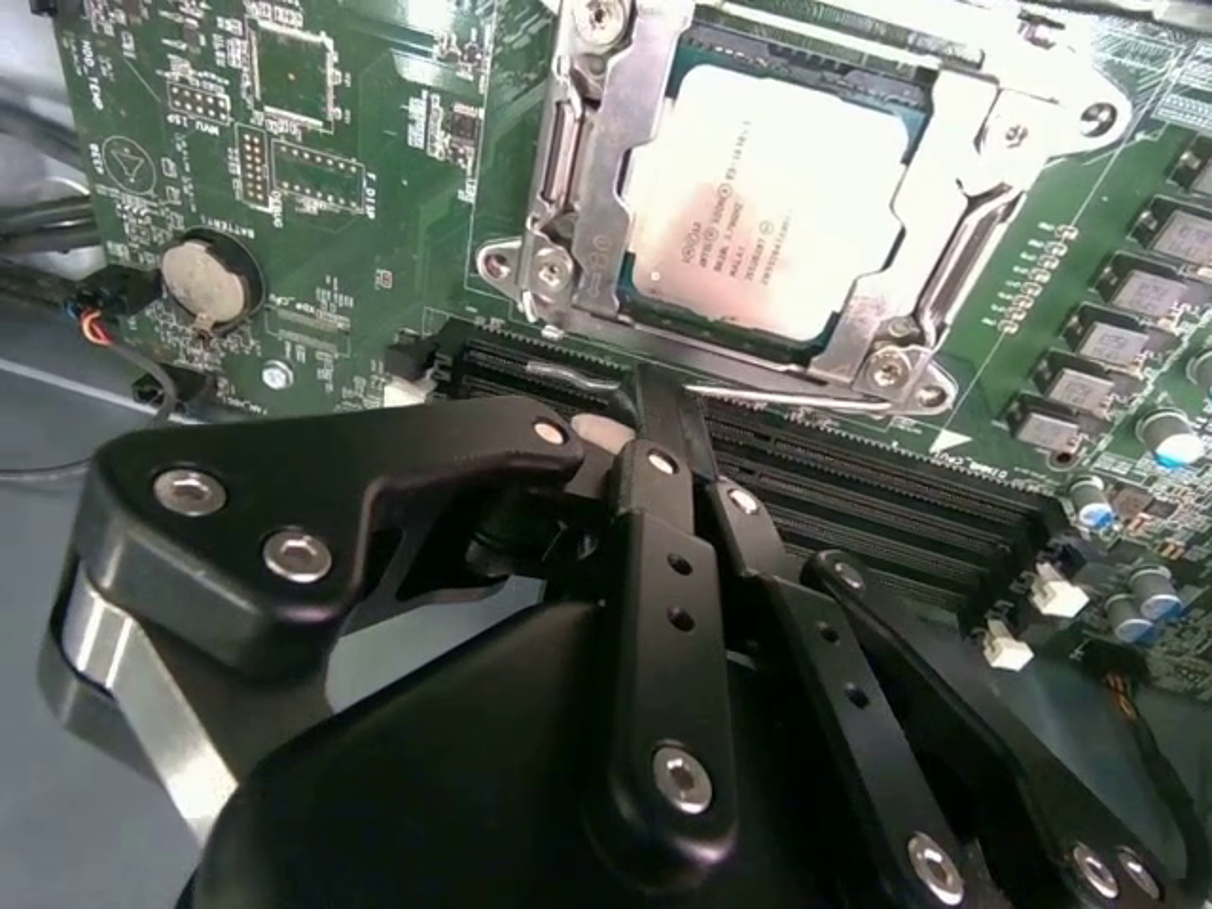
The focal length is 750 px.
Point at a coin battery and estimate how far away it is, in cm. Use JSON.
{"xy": [211, 283], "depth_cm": 16.9}
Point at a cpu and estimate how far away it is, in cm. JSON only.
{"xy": [758, 199], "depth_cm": 13.3}
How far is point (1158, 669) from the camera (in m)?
0.190
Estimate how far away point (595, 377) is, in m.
0.169
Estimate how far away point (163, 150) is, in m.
0.159
